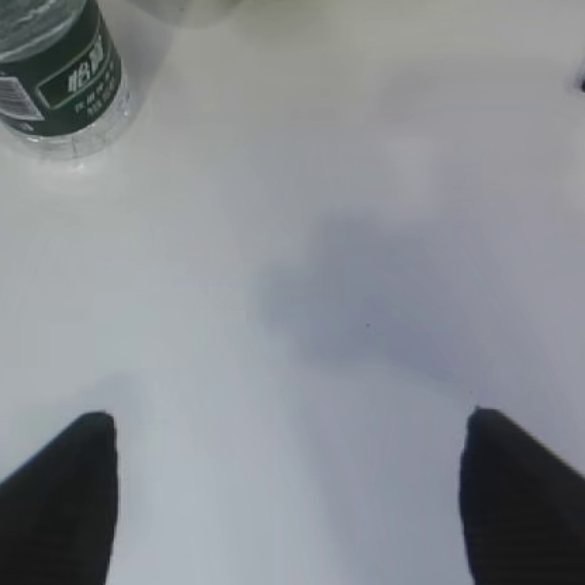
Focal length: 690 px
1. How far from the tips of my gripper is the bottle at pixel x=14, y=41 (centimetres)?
18
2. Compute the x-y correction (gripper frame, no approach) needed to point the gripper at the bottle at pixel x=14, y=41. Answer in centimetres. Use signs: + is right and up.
[-9, 6]
